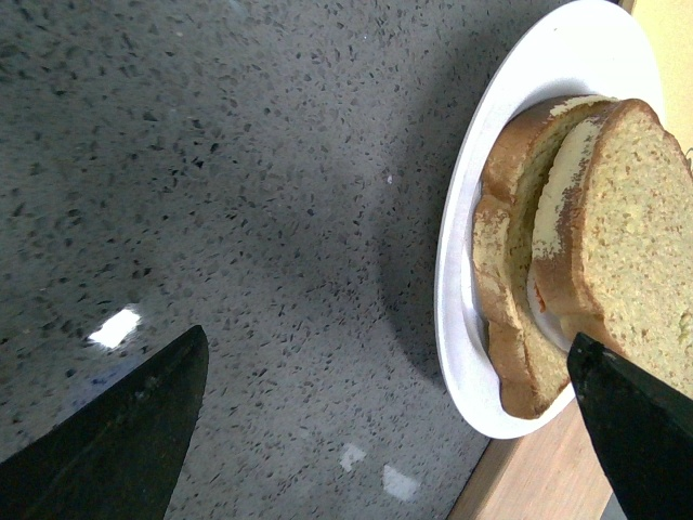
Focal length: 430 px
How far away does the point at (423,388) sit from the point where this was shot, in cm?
20.4 cm
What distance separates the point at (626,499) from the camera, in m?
0.083 m
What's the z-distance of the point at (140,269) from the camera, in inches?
4.5 in
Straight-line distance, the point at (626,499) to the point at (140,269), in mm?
122 mm
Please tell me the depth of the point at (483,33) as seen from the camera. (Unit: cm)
17.8 cm
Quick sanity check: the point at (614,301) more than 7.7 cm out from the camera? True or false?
True
